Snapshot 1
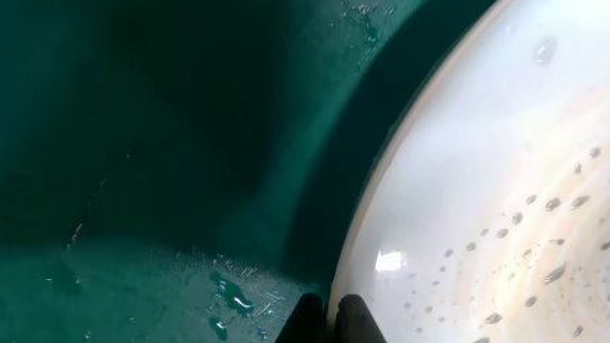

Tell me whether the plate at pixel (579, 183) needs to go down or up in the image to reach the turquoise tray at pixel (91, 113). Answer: Up.
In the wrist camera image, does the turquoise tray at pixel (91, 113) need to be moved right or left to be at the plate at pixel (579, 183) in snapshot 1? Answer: Right.
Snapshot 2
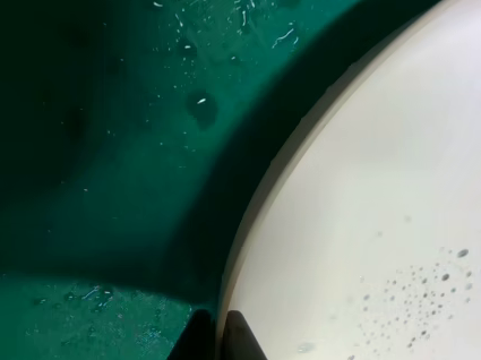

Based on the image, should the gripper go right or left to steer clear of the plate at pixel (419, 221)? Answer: Left.
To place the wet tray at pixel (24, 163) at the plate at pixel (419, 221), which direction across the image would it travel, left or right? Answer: Right.
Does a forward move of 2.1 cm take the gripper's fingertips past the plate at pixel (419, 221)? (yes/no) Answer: No.
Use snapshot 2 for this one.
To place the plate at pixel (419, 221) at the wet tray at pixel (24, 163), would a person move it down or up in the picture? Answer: Up.
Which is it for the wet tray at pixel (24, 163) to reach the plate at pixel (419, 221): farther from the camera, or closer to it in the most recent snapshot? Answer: Farther.
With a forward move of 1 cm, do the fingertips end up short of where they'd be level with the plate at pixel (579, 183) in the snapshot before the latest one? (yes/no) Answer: Yes.
